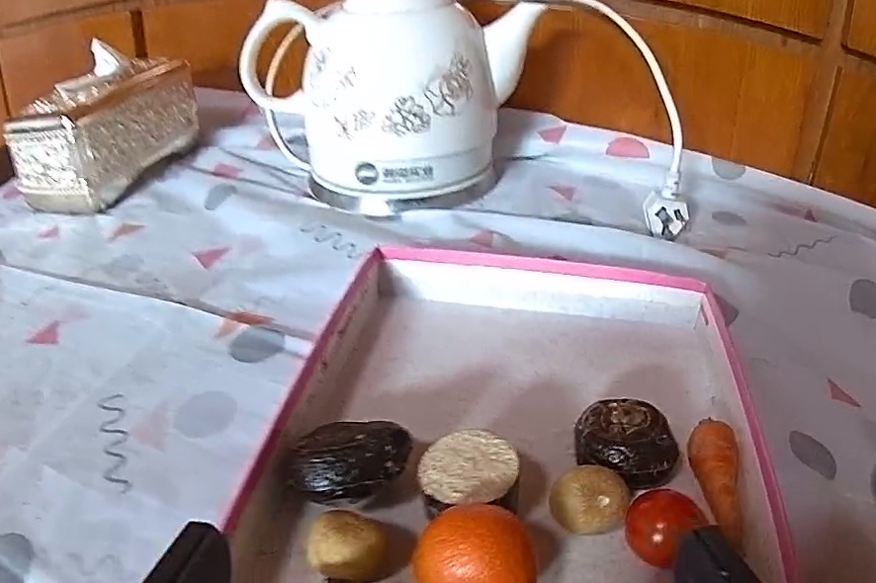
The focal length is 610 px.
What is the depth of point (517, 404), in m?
0.276
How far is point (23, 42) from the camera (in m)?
0.686
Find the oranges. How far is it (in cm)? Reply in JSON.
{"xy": [474, 562], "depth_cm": 17.1}
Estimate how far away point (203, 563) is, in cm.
9.8
